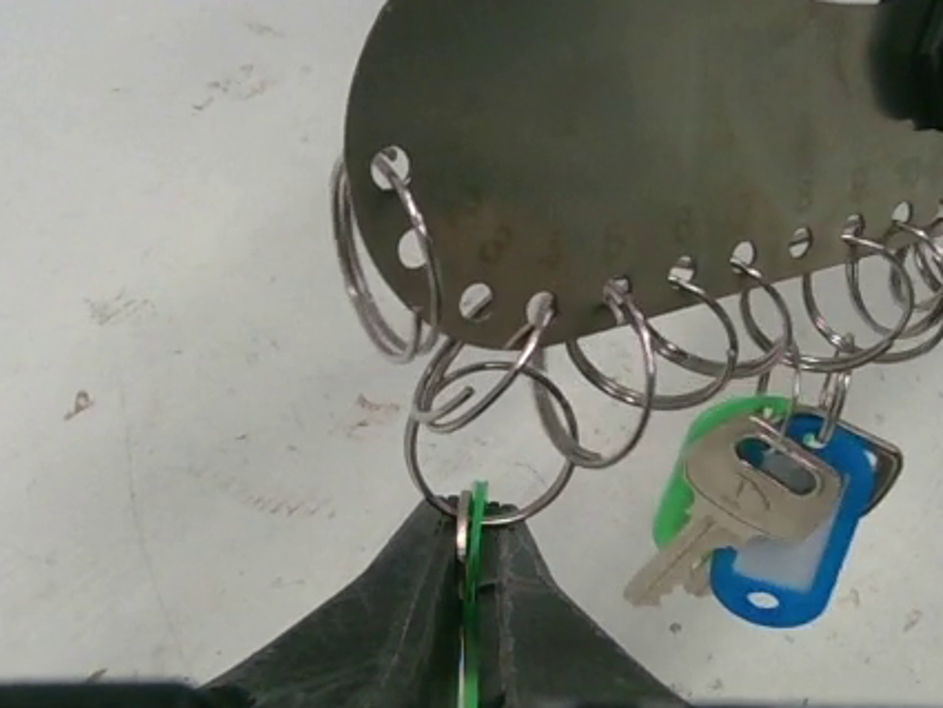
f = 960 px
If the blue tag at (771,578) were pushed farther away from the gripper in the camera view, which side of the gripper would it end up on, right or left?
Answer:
right
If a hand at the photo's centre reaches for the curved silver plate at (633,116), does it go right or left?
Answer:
right
